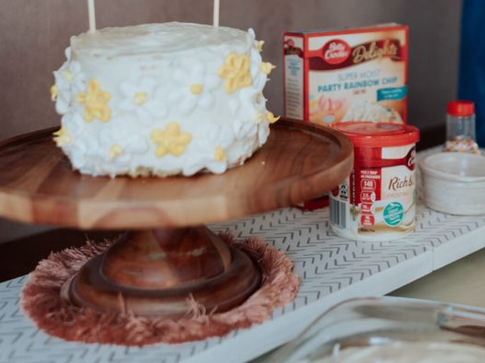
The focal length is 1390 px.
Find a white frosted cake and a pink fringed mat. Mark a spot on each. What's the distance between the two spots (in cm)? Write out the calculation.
White frosted cake: at (161, 100), depth ≈ 107.3 cm
Pink fringed mat: at (160, 328), depth ≈ 107.5 cm
Offset across the image ≈ 17.7 cm
Depth offset = 107.5 - 107.3 = 0.2 cm
Distance = √(offset across the image² + depth offset²) = √(17.7² + 0.2²) = 17.7 cm
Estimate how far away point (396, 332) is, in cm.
95.2
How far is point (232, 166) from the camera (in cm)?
110.7
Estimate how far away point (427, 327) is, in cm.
95.4
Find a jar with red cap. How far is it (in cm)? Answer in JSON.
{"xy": [377, 183], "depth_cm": 127.4}
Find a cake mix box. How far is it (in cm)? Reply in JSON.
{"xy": [347, 77], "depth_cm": 145.4}
